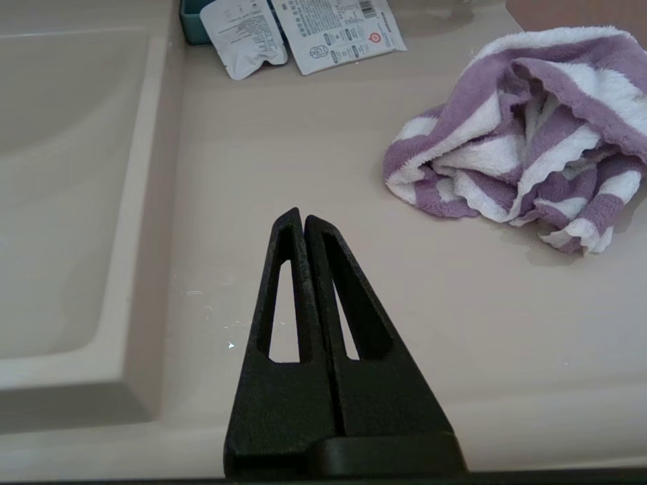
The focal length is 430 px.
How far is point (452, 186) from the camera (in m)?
0.31
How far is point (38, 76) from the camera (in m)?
0.38
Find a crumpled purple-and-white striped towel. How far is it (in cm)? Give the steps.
Position in the image: (549, 128)
Opposite edges: (522, 224), (576, 27)
Size in pixels = √((576 − 522)² + (224 − 27)²) = 204 px
Actual size ≈ 13.4 cm
Distance from the camera = focal length × actual size ÷ size in pixels = 430 × 13.4 ÷ 204 = 28.2 cm
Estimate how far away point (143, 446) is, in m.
0.22
